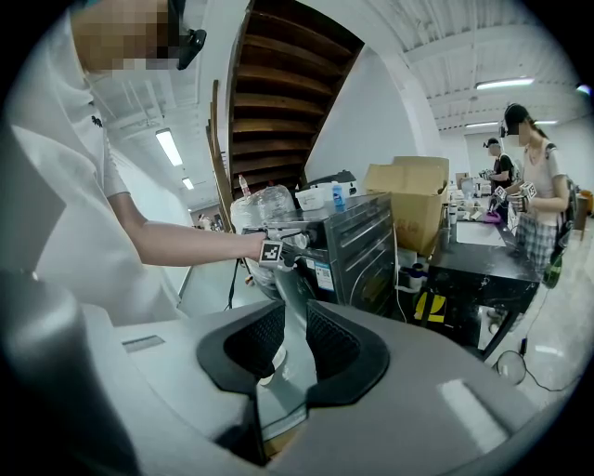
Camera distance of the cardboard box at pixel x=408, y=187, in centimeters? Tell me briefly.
About 74.8 centimetres.
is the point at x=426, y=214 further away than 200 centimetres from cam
no
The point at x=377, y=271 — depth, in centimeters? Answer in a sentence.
That's 60.6 centimetres.
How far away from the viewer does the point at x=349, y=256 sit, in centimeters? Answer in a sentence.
I'd say 46.8 centimetres.
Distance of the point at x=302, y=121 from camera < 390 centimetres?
yes
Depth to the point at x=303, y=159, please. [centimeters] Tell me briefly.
217.4 centimetres from the camera.
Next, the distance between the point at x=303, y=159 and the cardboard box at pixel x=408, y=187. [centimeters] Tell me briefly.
Roughly 180.9 centimetres.
